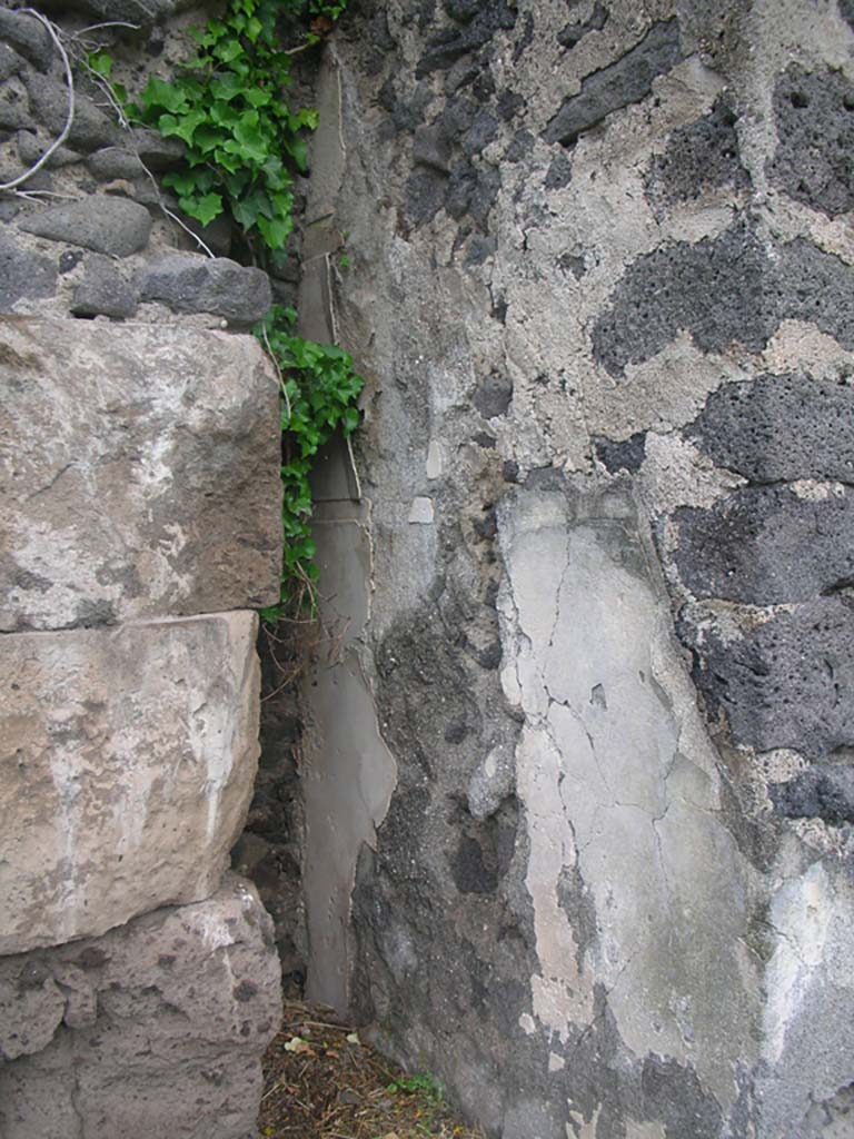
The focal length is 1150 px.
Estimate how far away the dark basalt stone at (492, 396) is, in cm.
229.5
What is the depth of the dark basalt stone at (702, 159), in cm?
201.1
